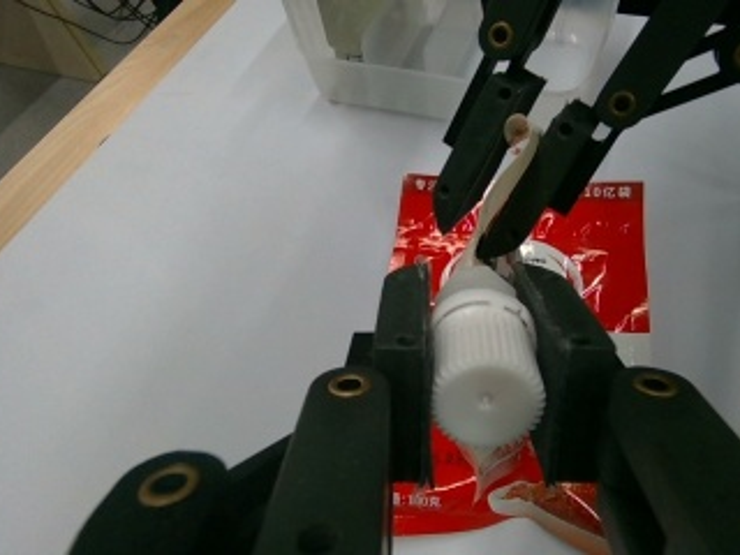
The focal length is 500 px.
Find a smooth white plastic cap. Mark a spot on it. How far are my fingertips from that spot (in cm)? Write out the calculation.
Where the fingertips would meet: pixel (462, 310), depth ≈ 11.4 cm
Smooth white plastic cap: pixel (489, 387), depth ≈ 7.6 cm
Forward = object depth - fingertip depth = 7.6 - 11.4 = -3.8 cm
Right of the fingertips ≈ 0.1 cm
Down from the fingertips ≈ 0.9 cm
Distance = sqrt(forward^2 + right^2 + down^2) = sqrt((-3.8)^2 + 0.1^2 + 0.9^2) = 3.9 cm
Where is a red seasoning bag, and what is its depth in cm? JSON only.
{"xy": [583, 243], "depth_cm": 31.3}
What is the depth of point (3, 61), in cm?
153.0
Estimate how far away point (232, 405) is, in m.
0.29
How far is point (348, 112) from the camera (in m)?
0.41
